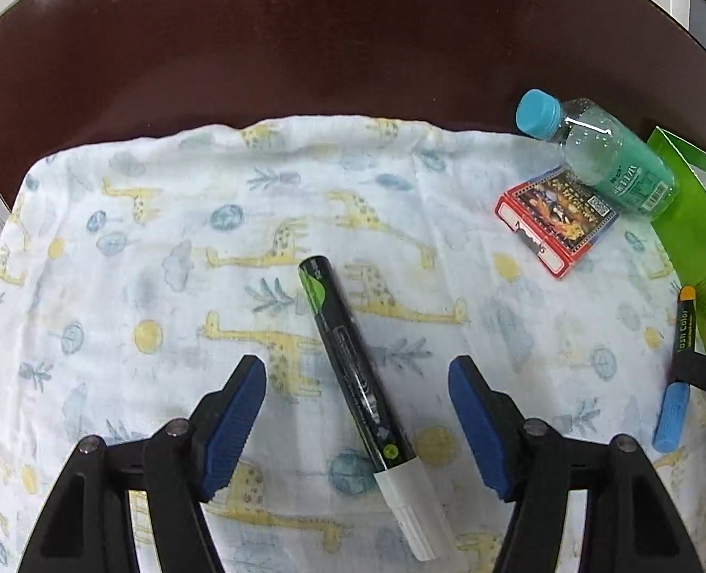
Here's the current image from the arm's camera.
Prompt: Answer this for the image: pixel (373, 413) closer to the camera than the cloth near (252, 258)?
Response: Yes.

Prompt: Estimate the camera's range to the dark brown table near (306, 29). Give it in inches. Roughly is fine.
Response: 5 in.

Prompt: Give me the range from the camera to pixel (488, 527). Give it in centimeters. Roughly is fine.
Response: 10 cm.

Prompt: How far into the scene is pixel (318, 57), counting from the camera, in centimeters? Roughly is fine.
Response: 15 cm.

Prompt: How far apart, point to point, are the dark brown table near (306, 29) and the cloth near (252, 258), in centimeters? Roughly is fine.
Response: 12 cm.

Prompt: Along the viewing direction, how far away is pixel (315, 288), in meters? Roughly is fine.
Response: 0.14 m.

